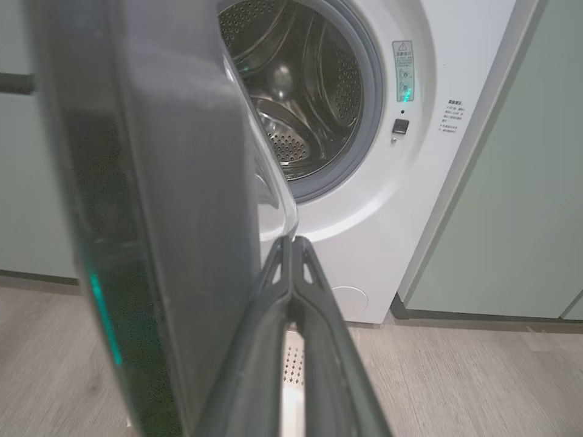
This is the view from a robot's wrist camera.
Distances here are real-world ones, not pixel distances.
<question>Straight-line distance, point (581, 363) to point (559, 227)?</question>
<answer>17.0 in.</answer>
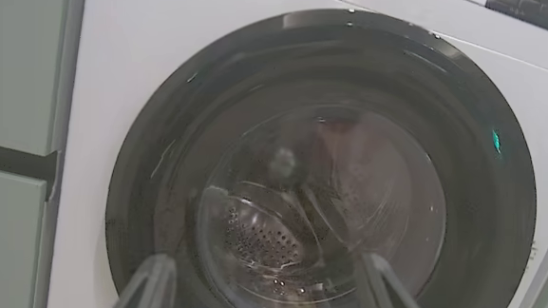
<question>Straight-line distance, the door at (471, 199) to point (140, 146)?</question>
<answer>14.6 in.</answer>
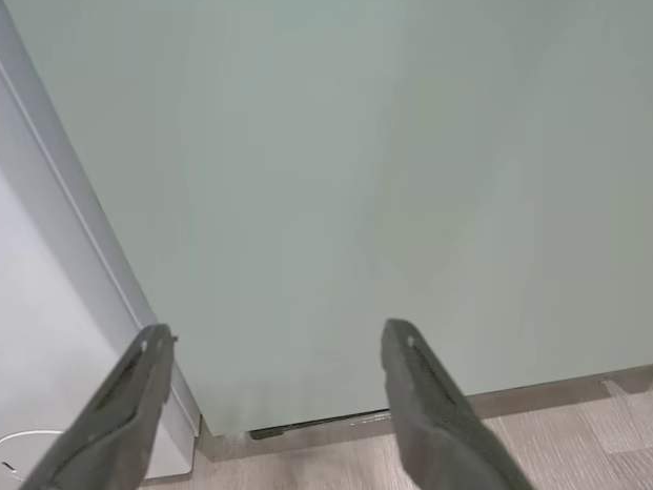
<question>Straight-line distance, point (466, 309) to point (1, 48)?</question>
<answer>13.1 in.</answer>
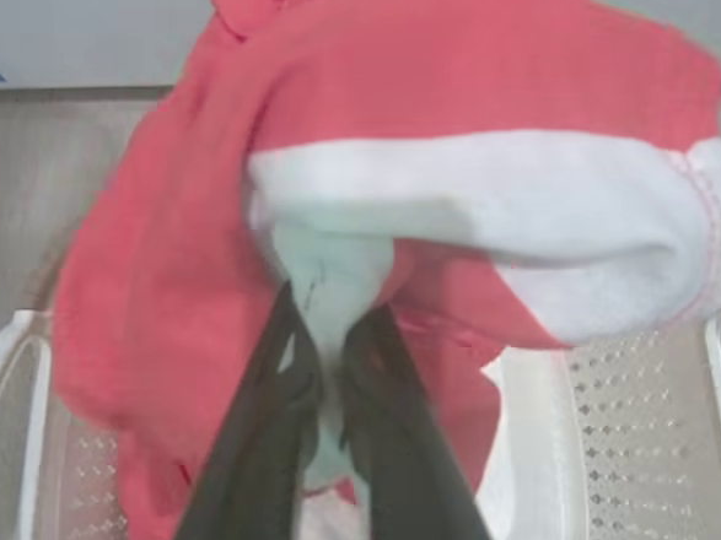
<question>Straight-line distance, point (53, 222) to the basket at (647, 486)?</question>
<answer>16.2 in.</answer>
